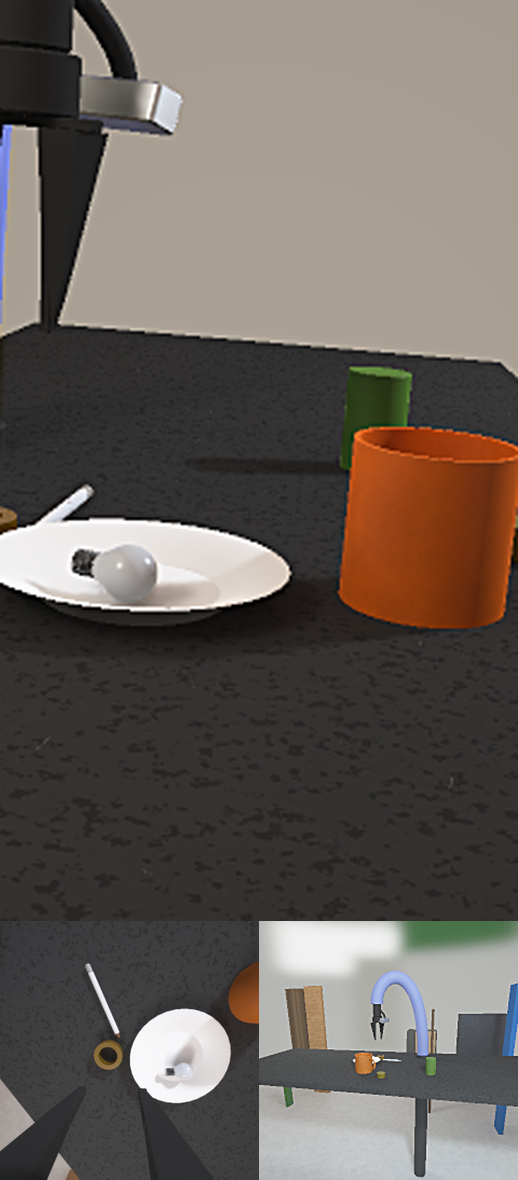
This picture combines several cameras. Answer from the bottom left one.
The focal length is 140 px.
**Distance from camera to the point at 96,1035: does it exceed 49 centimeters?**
no

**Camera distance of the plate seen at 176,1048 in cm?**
24.4 centimeters

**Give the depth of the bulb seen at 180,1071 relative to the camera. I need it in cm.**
22.8 centimeters

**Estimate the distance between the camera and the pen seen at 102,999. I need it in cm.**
21.8 centimeters

